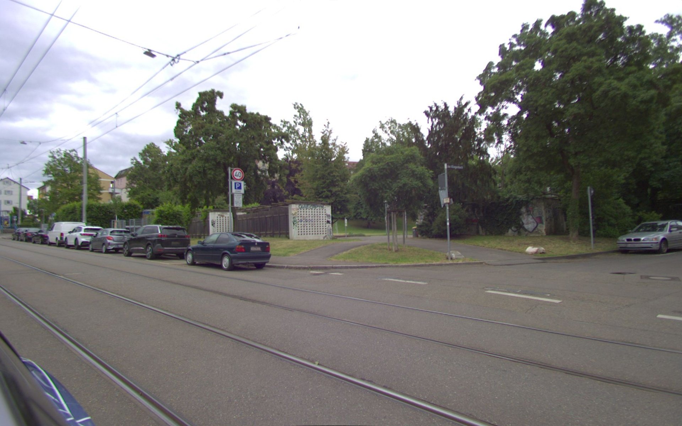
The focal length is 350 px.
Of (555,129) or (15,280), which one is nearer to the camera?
(15,280)

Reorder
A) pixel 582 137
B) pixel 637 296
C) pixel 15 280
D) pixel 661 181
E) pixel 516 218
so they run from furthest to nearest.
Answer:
pixel 661 181
pixel 516 218
pixel 582 137
pixel 15 280
pixel 637 296

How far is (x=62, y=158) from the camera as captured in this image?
1928 inches

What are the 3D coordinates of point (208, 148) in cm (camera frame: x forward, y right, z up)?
(1913, -687, 332)

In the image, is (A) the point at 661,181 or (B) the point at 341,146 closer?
(A) the point at 661,181

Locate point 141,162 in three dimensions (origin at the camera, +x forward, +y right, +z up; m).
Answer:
(71.22, -39.10, 9.65)

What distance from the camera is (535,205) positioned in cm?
2206

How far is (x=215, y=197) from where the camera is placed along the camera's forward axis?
21.7 meters

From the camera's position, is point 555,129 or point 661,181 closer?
point 555,129

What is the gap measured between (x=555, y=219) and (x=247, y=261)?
66.7 feet

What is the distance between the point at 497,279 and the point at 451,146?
1593cm

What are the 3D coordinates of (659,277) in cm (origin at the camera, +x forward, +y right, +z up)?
(946, 865, -170)

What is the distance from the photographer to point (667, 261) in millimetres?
12669

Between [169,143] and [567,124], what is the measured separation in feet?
247

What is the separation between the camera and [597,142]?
1681 centimetres

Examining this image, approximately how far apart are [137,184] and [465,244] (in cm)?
6658

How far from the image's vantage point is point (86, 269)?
14.2 m

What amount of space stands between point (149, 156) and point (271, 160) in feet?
206

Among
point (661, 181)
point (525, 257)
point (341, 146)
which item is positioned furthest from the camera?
point (341, 146)

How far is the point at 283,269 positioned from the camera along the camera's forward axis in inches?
548

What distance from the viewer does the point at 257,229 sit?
2866cm

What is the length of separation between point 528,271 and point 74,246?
2773 centimetres

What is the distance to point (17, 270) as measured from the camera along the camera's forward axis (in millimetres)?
14489
